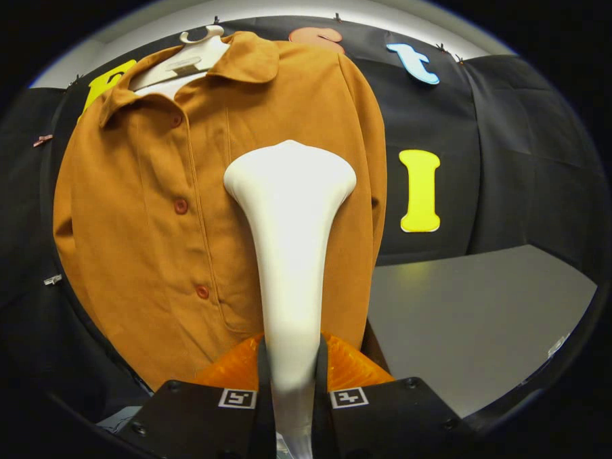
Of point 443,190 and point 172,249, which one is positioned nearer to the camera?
point 172,249

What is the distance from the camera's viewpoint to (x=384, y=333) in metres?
0.188

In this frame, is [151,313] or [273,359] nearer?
[273,359]

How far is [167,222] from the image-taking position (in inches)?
6.96

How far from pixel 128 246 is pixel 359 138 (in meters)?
0.257

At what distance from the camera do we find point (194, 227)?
0.586 ft

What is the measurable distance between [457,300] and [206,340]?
30.7cm

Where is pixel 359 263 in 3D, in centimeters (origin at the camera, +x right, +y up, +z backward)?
(4.8, -3.3, -18.9)

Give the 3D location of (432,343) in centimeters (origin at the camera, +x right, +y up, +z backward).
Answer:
(12.3, -12.2, -15.9)

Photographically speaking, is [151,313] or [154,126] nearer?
[154,126]

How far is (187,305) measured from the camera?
0.191 meters

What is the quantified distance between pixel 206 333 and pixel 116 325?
13.7 cm

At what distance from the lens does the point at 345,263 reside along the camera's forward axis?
0.189 meters

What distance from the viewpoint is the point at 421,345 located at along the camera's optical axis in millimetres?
160

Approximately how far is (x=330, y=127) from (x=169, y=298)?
24.7 cm

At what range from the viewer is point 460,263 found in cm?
31.1

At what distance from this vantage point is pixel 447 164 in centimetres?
64.6
